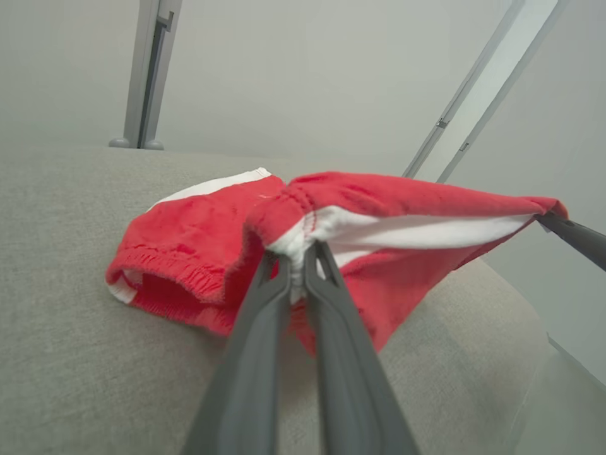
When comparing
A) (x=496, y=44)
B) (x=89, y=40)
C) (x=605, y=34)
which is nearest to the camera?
(x=89, y=40)

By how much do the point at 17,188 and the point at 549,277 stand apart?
142.4 centimetres

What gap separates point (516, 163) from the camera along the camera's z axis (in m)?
1.105

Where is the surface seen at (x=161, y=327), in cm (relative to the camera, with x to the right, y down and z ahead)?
(-9.4, 6.7, 20.8)

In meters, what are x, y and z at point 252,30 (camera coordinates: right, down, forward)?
(-0.108, -0.417, 0.639)

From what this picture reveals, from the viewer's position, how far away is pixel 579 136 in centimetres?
96.3

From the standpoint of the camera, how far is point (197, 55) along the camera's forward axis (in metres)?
0.617

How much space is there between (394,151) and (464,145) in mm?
296

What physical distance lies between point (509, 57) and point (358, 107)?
23.68 inches

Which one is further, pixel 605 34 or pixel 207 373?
pixel 605 34

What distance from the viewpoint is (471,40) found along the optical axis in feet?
3.264

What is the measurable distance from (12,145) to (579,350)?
1.500 meters

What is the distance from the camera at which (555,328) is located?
1063 mm

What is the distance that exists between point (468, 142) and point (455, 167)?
107mm

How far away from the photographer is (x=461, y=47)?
990 millimetres

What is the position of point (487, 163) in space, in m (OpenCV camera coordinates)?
(0.710, -0.247, 1.172)

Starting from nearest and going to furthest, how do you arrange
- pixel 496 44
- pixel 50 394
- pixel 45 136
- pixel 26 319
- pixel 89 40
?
pixel 50 394 → pixel 26 319 → pixel 89 40 → pixel 45 136 → pixel 496 44

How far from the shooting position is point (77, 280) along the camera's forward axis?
210 millimetres

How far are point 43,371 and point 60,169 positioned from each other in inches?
8.45

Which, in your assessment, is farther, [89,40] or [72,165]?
[89,40]

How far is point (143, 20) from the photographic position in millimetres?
530

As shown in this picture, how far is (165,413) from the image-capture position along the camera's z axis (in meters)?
0.175

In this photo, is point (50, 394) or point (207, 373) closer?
point (50, 394)
